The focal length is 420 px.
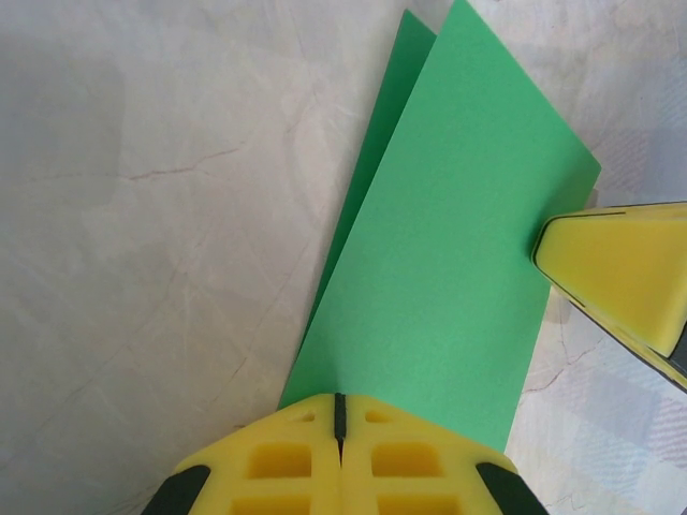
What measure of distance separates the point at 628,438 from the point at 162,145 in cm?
29.8

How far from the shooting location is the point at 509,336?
133 mm

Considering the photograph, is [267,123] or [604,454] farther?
[604,454]

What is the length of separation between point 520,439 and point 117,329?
15.0cm

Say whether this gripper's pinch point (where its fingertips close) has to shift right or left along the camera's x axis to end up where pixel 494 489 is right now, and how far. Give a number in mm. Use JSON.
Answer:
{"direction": "right", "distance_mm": 20}

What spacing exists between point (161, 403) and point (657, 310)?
0.111 m

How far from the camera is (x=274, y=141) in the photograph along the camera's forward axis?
7.2cm

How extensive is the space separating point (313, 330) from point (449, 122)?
5.5 centimetres

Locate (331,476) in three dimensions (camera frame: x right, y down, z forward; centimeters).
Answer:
(-0.1, 3.1, 6.0)

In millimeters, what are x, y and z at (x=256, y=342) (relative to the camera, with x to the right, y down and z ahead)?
(-15, 16, 79)

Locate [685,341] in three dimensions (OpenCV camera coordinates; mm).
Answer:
(82, 20, 99)

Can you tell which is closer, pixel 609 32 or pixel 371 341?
pixel 371 341

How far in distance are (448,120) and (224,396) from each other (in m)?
0.075

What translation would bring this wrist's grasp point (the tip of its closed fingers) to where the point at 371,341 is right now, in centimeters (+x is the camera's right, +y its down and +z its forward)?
(0.7, -1.6, 0.4)

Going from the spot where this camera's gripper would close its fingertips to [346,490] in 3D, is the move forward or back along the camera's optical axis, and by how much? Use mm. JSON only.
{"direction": "back", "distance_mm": 35}

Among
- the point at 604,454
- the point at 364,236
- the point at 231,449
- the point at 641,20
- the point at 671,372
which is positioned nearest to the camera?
the point at 231,449

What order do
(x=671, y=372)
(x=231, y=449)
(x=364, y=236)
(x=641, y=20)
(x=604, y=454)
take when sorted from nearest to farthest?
(x=231, y=449) → (x=364, y=236) → (x=671, y=372) → (x=641, y=20) → (x=604, y=454)

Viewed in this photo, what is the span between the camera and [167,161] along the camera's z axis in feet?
0.205

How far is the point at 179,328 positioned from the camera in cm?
6.9

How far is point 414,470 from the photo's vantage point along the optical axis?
0.239 ft

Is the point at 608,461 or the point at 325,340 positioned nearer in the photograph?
the point at 325,340

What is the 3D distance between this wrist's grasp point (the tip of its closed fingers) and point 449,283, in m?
0.043

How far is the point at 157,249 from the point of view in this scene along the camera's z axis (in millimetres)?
64

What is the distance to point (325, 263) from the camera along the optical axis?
0.084 metres

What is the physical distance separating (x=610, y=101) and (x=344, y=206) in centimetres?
11.4

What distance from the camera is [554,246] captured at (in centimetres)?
12.0

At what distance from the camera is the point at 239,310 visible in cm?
7.5
